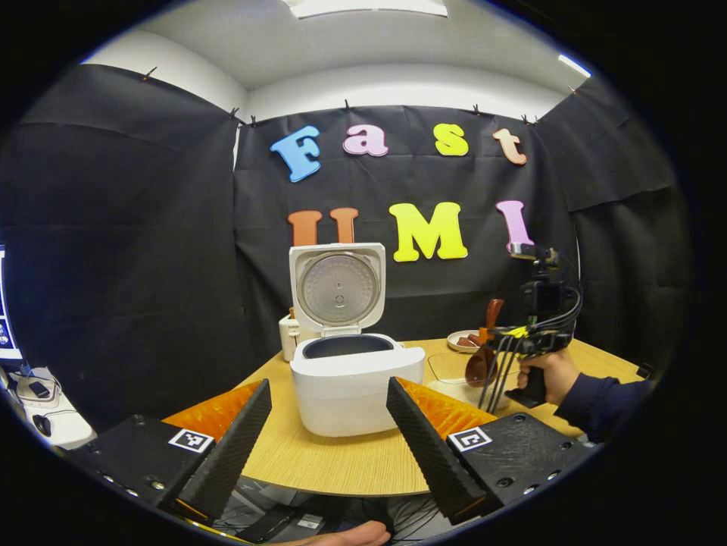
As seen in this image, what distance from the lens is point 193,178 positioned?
0.709 meters

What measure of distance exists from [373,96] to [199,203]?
1.098m

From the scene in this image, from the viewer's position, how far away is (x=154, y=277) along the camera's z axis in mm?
568

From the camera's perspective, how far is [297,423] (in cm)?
36.9

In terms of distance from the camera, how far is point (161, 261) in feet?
1.967

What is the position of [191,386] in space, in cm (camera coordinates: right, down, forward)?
(-61.8, 47.8, 63.0)

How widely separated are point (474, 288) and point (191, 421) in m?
1.053

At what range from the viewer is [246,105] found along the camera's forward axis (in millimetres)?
1046

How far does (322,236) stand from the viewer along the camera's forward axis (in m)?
1.004

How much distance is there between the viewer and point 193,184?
2.337 ft

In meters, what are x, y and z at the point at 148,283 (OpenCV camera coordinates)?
(-0.683, 0.036, 0.544)

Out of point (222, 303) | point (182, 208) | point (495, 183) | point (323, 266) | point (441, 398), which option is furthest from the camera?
point (495, 183)

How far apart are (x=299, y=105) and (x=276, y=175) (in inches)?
21.87

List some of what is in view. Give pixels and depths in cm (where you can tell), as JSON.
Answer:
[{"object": "ceiling panel", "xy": [369, 7]}, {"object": "cooker lid", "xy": [338, 287], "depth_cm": 55.1}, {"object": "table", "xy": [338, 462]}, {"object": "dark navy sleeve", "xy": [599, 406]}]

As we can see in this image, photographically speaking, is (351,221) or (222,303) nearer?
(222,303)

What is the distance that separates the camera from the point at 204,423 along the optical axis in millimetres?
70

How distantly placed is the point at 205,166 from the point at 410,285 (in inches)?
40.79

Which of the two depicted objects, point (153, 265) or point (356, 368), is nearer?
point (356, 368)
